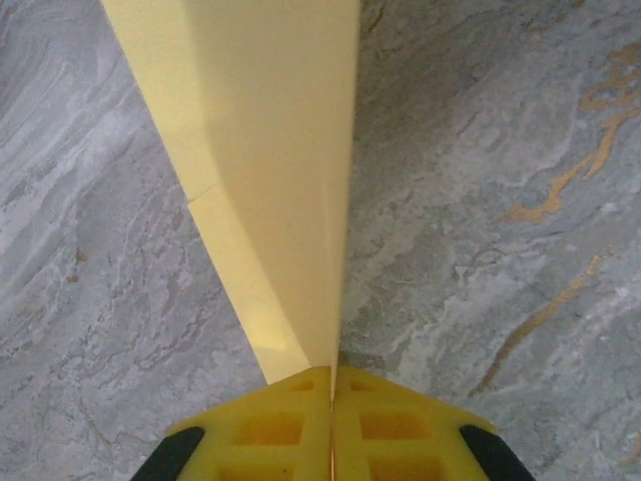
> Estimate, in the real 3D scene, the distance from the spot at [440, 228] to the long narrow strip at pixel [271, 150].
43 millimeters
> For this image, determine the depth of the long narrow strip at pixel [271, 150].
91 millimeters
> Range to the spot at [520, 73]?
84 millimeters
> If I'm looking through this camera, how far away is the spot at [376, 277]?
95 millimeters
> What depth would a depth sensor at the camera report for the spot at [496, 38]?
85 millimeters
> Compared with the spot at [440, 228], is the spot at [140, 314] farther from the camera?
yes
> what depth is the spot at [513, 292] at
86 millimeters
